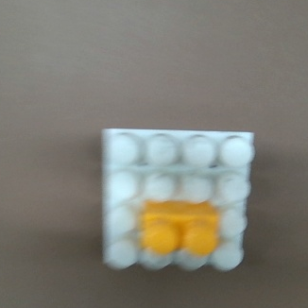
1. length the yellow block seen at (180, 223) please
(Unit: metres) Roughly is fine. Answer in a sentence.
Along its longest axis, the yellow block seen at (180, 223) measures 0.07 metres.
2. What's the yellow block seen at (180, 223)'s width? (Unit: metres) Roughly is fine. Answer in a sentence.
Width-wise, the yellow block seen at (180, 223) comes in at 0.04 metres.
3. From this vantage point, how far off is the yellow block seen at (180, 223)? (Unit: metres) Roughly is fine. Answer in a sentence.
Seen from the camera, the yellow block seen at (180, 223) lies at a depth of 0.30 metres.
